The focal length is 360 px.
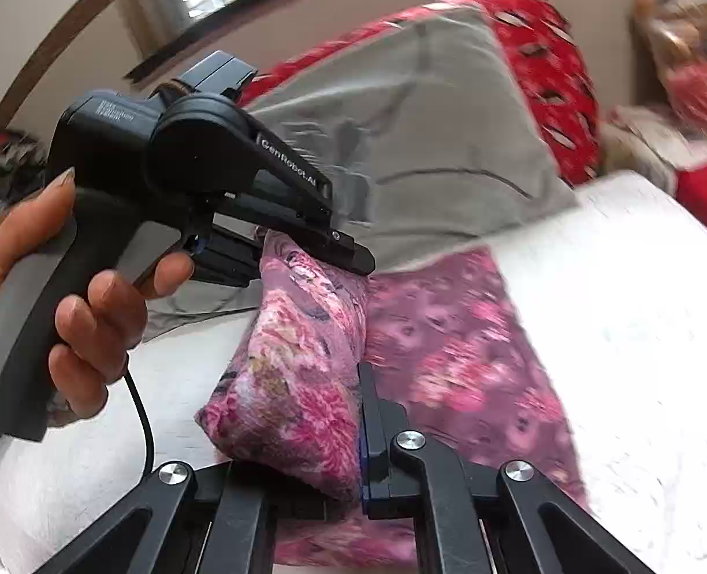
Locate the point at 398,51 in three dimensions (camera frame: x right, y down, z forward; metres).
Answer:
(0.057, -0.282, 0.357)

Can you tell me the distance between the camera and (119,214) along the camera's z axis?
10.4 centimetres

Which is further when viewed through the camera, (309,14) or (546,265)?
(309,14)

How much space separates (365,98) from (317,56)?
0.139 m

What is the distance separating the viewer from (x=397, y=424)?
0.296 ft

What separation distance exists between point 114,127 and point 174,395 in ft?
1.067

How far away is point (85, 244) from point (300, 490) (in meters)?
0.101

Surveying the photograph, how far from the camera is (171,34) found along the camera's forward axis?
0.631 m

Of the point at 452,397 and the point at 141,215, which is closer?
the point at 141,215

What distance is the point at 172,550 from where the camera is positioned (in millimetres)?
47

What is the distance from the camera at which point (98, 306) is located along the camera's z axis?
89mm

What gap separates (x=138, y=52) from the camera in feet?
2.066

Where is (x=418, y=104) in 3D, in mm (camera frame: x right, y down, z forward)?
(74, -203, 353)

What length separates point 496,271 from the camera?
31.0 cm

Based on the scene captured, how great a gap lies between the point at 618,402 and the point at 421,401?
0.137 metres

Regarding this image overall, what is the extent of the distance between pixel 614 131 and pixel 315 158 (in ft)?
2.102

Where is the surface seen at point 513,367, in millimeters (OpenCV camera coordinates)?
(111, 56, 224)

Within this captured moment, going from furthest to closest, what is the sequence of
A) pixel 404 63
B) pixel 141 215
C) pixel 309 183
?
pixel 404 63, pixel 309 183, pixel 141 215

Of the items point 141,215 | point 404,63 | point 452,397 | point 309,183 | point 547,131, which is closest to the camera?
point 141,215

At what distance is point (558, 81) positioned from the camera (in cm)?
39.5

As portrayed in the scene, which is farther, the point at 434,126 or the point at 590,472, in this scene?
the point at 434,126

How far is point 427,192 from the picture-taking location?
380 millimetres

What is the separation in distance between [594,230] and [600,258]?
0.184 feet
